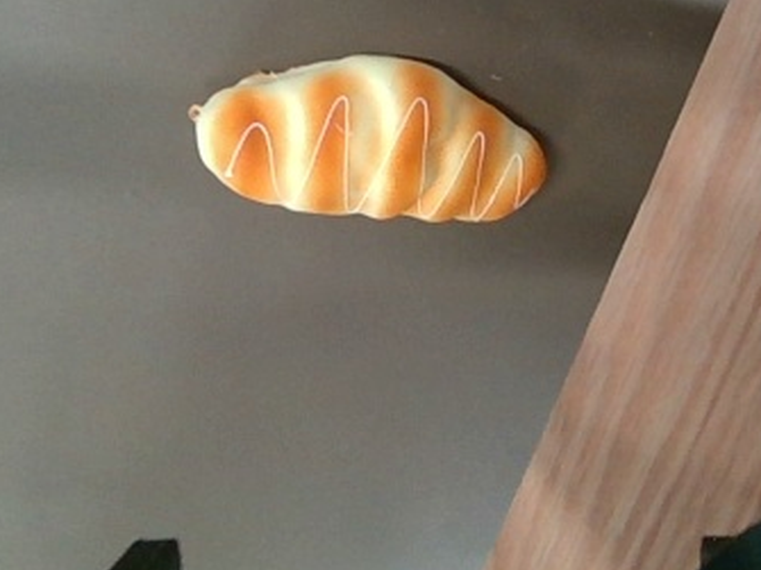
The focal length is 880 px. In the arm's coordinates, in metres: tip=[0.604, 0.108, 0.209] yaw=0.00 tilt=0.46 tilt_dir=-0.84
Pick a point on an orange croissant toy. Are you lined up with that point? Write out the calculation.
Orange croissant toy: at (371, 141)
Where the gripper would land: (307, 148)
Offset right in the image ≈ 0.023 m
Offset up in the image ≈ -0.001 m
Image right, in the arm's axes = (cos(yaw), sin(yaw)) = (cos(0.00), sin(0.00)) = (1.000, 0.000)
Image up, in the arm's axes = (-sin(yaw), cos(yaw)) = (0.000, 1.000)
Move = offset right * image right + offset up * image up = 0.023 * (1.000, 0.000) + (-0.001) * (0.000, 1.000) = (0.023, -0.001) m
Target = tip + move = (0.604, 0.108) + (0.023, -0.001) = (0.627, 0.107) m
Distance to move = sqrt(0.023^2 + (-0.001)^2) = 0.023 m
Lined up (within 0.02 m)? 0.023 >= 0.02, so no
